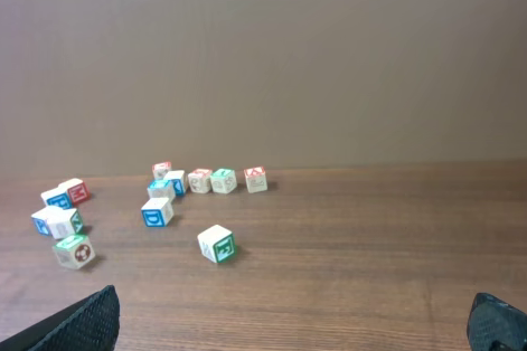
1. What's the approach-axis offset to the bird-marked cube near 157,210 from the fingertips? Report lengths in metres.
The bird-marked cube near 157,210 lies ahead of the gripper tips, along the gripper axis, by 0.364 meters.
2. Which way, and how far, should the hand shift sideways to be centered on the bird-marked cube near 157,210? Report lengths in metres.
Laterally, the bird-marked cube near 157,210 lies away from the gripper tips by 0.192 meters left.
